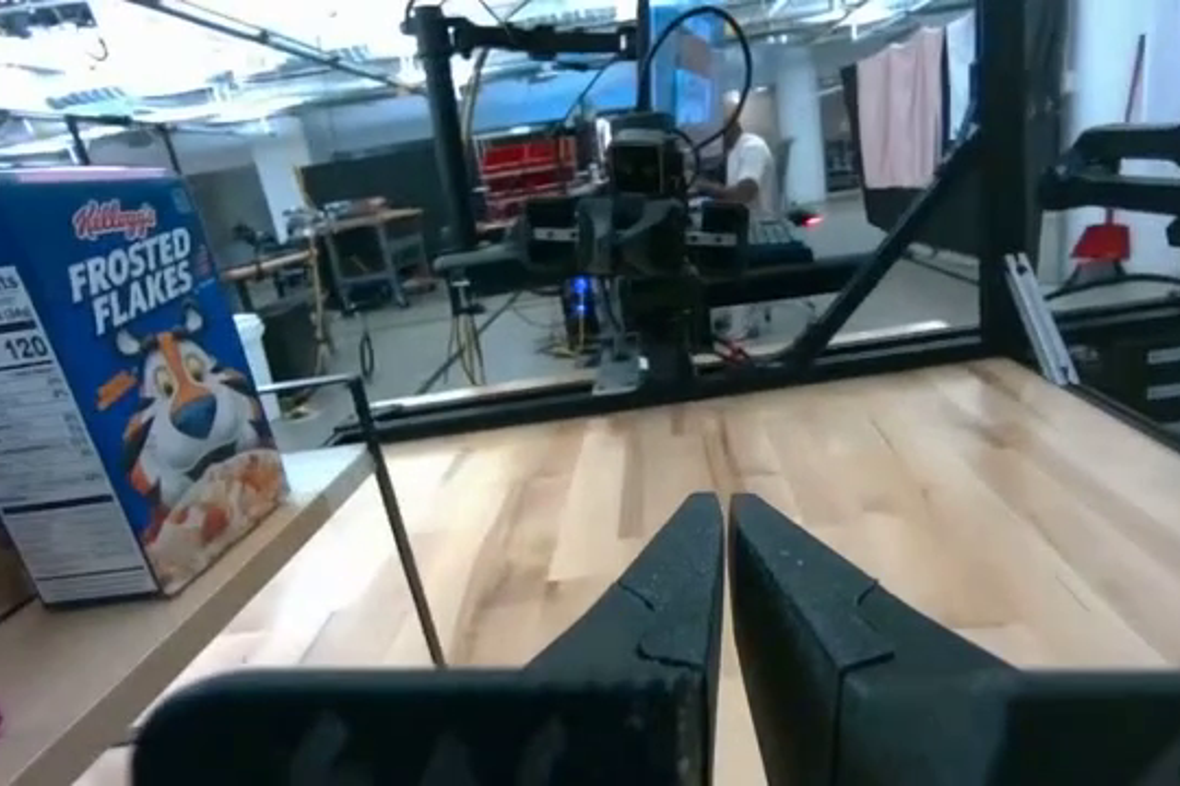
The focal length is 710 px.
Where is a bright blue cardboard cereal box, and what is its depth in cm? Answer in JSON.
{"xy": [112, 426], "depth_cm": 19.7}
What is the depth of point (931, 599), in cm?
39.3
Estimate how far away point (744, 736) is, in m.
0.319
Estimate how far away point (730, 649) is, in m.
0.368
